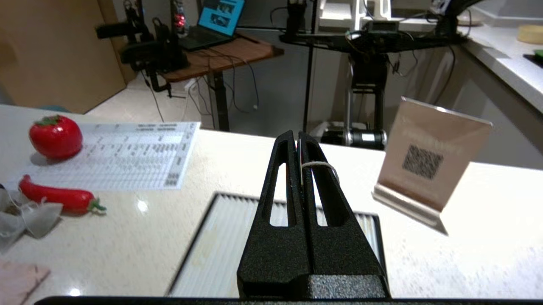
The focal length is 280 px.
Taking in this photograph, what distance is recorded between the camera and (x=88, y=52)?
2.13 meters

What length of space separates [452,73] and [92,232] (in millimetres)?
1508

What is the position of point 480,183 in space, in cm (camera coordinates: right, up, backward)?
(34.4, -4.3, -45.4)

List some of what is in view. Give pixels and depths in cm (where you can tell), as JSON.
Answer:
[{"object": "thin pale string", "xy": [318, 164]}, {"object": "red chilli", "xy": [57, 198], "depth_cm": 39.1}, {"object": "QR card stand", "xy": [429, 163], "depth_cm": 37.5}, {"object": "printed sheet", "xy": [127, 156], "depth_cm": 50.8}, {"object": "red tomato", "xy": [56, 137], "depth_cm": 47.4}]

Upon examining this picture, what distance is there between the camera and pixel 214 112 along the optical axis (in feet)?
5.00

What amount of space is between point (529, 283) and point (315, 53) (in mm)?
1523

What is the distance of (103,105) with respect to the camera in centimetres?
234.6

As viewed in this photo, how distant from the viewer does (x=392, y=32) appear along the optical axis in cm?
106.5

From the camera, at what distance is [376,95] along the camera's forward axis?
1.30 metres

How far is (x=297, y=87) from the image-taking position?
1.80 metres

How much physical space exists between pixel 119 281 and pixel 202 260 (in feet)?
0.31

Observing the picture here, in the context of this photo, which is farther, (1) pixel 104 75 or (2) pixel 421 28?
(1) pixel 104 75

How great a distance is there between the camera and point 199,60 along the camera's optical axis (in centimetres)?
108.5

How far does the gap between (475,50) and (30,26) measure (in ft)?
7.98

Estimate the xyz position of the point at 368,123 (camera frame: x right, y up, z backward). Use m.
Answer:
(0.598, 0.210, -1.722)

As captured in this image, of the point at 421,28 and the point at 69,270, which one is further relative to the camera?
the point at 421,28

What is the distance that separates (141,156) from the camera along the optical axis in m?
0.51

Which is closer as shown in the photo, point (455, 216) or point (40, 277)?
point (40, 277)
